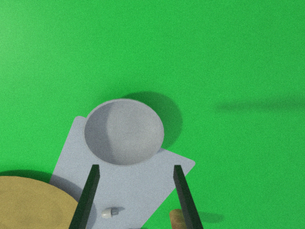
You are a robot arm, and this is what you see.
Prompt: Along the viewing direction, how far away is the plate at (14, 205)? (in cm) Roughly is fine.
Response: 34 cm

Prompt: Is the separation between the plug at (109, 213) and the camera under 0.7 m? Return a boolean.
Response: True

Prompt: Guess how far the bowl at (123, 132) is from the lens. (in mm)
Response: 284 mm

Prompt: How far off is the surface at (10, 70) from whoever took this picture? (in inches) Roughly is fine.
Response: 9 in

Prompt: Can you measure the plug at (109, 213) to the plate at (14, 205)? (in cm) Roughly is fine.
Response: 19 cm

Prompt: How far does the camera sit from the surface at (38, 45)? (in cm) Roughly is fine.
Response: 21 cm

